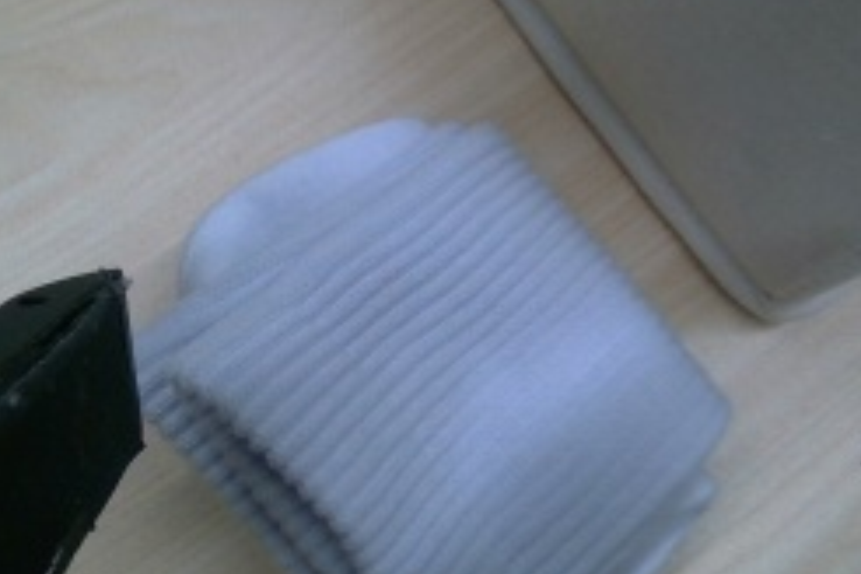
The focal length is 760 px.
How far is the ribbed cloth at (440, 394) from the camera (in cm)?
14.1
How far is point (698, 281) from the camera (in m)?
0.172
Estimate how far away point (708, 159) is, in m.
0.149
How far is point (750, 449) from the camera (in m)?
0.161
